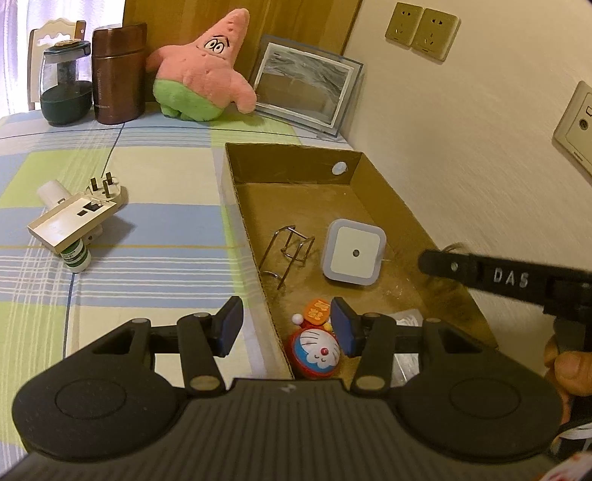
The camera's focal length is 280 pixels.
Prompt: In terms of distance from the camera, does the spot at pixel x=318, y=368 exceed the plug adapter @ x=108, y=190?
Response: Nope

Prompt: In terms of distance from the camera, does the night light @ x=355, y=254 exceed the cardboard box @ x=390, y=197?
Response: Nope

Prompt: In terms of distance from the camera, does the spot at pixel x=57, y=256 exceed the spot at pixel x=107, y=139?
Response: Nope

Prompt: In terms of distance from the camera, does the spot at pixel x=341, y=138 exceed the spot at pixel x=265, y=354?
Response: Yep

